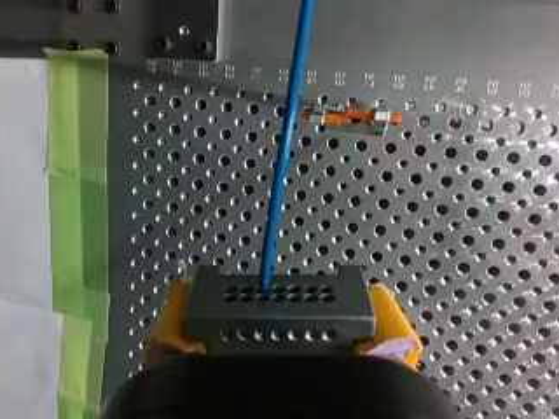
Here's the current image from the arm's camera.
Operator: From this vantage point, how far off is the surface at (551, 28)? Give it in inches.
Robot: 13.4 in
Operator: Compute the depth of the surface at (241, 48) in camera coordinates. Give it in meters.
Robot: 0.378 m
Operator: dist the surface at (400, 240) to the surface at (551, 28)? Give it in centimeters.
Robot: 16.5 cm
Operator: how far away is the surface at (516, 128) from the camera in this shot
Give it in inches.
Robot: 14.0 in
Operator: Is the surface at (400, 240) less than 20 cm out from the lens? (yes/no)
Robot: no
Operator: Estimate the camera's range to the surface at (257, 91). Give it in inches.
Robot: 15.0 in
